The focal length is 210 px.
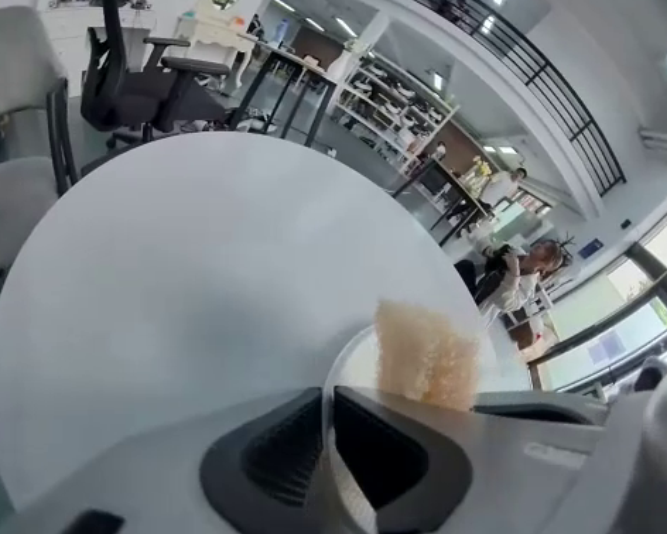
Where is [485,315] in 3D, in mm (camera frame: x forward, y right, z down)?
(1181, 963, 292)

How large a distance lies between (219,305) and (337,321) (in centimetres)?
7.9

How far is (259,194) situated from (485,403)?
21.3cm

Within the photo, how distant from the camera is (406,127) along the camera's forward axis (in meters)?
3.264

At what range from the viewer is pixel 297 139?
6.825 feet

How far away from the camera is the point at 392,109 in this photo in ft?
10.429

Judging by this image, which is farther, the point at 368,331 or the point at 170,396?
the point at 368,331

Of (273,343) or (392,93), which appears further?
(392,93)

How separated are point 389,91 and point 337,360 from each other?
432.3 centimetres

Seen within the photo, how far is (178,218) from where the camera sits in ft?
0.382

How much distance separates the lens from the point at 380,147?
373.0 centimetres

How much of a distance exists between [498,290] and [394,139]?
3422 millimetres

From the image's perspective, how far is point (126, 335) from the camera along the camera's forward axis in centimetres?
7.0

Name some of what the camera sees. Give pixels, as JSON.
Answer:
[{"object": "sponge", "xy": [427, 351]}]

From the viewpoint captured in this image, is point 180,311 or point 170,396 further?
point 180,311

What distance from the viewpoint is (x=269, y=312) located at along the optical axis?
0.400 ft

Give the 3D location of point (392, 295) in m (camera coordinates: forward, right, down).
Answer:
(0.200, 0.056, 0.027)

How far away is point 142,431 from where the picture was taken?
5.4 centimetres
